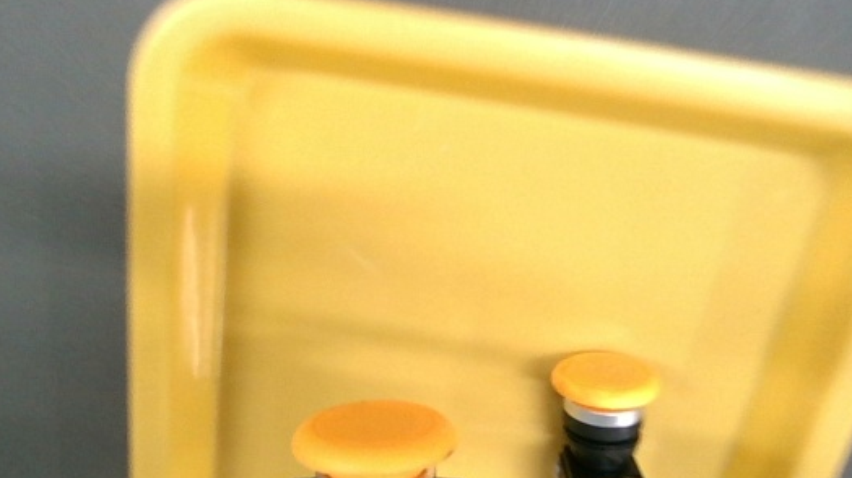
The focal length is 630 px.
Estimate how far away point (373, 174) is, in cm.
23.9
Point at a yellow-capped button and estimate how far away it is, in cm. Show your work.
Position in the image: (373, 438)
Edge pixels: (291, 447), (456, 447)
Apparent size = 456 − 291 = 165 px
Real size ≈ 3.9 cm
Distance = focal length × real size ÷ apparent size = 630 × 3.9 ÷ 165 = 14.9 cm
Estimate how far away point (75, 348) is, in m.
0.275
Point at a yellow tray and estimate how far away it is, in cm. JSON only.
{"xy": [451, 169], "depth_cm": 23.6}
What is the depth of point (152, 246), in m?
0.225
